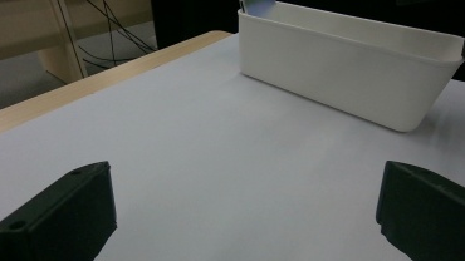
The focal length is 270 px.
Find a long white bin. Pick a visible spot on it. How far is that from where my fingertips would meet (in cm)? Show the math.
Where the fingertips would meet: at (246, 168), depth ≈ 11.4 cm
Long white bin: at (346, 69), depth ≈ 32.8 cm
Forward = object depth - fingertip depth = 32.8 - 11.4 = 21.4 cm
Right of the fingertips ≈ 13.9 cm
Down from the fingertips ≈ -10.6 cm
Straight-line distance = √(forward² + right² + down²) = √(21.4² + 13.9² + (-10.6)²) = 27.6 cm
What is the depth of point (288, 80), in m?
0.39
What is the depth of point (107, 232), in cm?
7.7
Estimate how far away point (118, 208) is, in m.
0.24
